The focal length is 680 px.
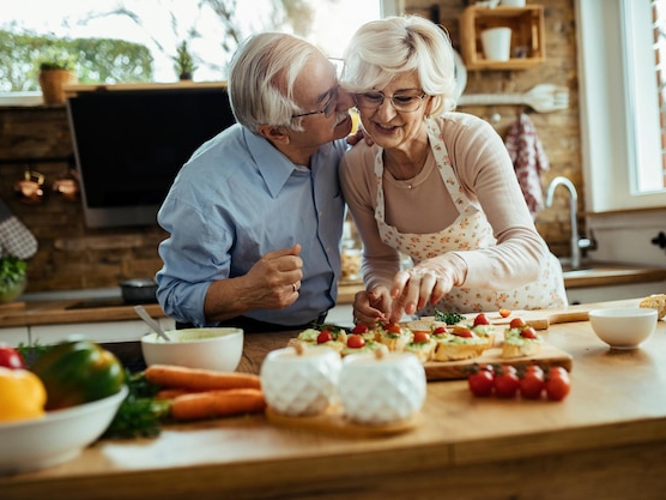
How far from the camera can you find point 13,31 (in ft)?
11.8

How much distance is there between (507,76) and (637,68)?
0.69m

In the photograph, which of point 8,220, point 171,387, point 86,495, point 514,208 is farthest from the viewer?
point 8,220

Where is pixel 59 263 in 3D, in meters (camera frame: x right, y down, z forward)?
(-1.43, 0.07, 3.58)

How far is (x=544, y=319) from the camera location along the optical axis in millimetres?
1681

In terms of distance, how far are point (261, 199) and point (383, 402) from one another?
3.40 ft

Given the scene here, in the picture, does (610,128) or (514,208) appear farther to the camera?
(610,128)

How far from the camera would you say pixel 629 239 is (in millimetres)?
3578

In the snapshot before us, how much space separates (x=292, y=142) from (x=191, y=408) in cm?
101

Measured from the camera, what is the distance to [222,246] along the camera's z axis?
5.82 ft

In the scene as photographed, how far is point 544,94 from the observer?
12.5 ft

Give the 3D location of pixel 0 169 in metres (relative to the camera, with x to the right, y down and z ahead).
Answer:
(-1.70, -0.41, 3.50)

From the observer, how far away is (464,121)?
6.33 feet

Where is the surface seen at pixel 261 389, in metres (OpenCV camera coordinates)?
(-0.11, 0.22, 1.08)

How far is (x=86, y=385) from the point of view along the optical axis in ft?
3.08

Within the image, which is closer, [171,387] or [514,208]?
[171,387]

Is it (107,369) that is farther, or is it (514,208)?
(514,208)

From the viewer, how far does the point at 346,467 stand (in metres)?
0.88

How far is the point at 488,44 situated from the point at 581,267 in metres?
1.30

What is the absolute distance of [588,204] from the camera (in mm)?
3873

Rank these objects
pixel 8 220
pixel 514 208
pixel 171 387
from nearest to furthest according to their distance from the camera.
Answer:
pixel 171 387
pixel 514 208
pixel 8 220

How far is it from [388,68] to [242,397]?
981 mm

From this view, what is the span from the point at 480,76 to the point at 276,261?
2583mm
